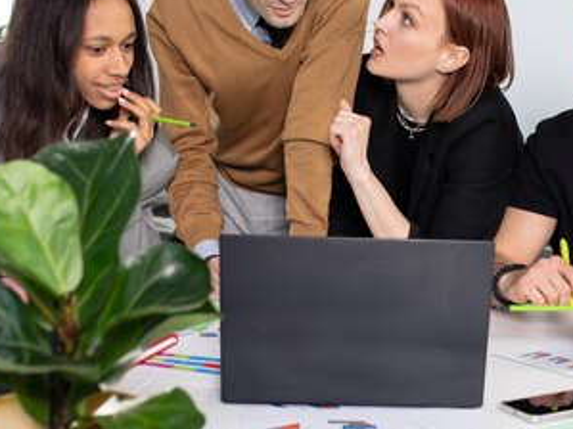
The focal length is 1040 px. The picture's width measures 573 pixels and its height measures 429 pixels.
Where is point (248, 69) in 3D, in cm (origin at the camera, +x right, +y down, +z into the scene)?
(-8, -31, 225)

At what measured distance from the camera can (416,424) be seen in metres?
1.20

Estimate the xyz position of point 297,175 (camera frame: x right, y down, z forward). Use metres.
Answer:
(0.02, -0.08, 2.15)

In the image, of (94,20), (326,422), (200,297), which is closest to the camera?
(200,297)

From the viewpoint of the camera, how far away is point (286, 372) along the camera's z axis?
1258 mm

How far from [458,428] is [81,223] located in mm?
572

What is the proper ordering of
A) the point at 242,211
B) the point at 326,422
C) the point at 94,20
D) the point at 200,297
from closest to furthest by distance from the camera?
the point at 200,297
the point at 326,422
the point at 94,20
the point at 242,211

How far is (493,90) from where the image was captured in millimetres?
2174

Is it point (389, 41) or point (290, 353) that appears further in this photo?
point (389, 41)

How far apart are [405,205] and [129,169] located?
153cm

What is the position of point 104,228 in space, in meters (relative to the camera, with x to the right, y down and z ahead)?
(-0.14, 0.01, 0.80)

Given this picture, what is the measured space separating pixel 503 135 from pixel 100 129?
81cm

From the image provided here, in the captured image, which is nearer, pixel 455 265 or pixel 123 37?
pixel 455 265

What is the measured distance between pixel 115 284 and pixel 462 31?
1456 millimetres

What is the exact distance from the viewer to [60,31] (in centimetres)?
197

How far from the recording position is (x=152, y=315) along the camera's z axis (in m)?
0.79

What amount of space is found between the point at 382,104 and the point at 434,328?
114 centimetres

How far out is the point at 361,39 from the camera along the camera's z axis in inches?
89.7

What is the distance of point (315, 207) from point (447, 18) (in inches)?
18.6

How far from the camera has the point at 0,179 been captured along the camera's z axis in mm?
755

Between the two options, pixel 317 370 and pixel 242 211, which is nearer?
pixel 317 370

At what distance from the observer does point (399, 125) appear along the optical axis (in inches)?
89.4

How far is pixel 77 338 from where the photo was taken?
808 mm
